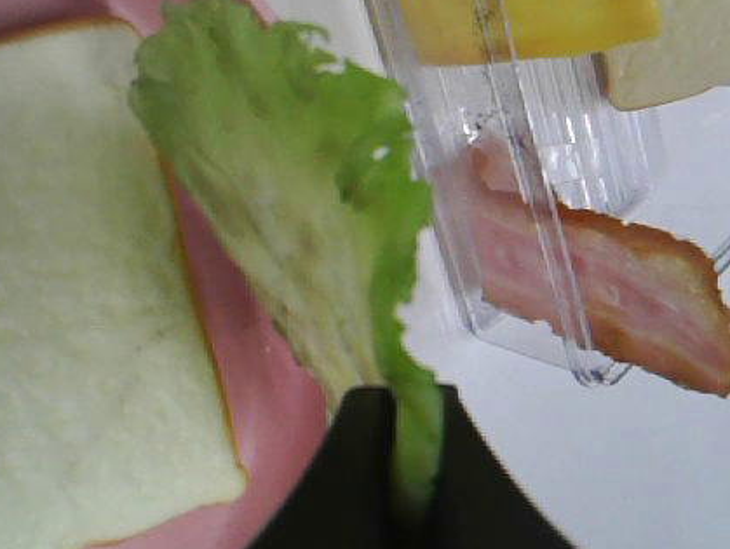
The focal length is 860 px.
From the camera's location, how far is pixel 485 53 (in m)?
0.219

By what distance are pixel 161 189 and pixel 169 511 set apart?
0.226ft

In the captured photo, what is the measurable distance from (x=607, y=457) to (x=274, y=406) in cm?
17.8

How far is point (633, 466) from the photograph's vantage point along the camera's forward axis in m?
0.359

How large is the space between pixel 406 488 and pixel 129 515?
0.103 meters

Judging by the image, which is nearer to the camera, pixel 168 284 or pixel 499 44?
pixel 168 284

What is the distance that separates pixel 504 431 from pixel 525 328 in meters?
0.056

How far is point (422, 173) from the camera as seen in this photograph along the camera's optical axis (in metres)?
0.265

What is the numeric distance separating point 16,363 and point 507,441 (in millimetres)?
188

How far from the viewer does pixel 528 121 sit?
21.7cm

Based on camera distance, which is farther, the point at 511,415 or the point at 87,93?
the point at 511,415

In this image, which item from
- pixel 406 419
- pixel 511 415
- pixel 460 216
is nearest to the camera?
pixel 406 419

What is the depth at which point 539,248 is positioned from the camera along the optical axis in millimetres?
235

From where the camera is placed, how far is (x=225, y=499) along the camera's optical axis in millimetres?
199

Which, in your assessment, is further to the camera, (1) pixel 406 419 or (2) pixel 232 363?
(2) pixel 232 363

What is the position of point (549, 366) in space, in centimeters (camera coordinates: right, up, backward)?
(6.8, -3.4, -31.7)

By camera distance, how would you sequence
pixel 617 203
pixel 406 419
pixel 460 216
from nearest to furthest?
1. pixel 406 419
2. pixel 460 216
3. pixel 617 203

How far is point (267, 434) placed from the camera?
0.218 meters

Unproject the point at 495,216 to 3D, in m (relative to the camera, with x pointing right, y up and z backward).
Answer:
(0.038, 0.017, -0.247)

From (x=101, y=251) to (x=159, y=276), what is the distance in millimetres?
13

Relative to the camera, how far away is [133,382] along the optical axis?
175mm

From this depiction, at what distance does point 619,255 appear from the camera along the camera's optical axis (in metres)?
0.215

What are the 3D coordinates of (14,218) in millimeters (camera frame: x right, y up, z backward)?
(-62, 10, -156)
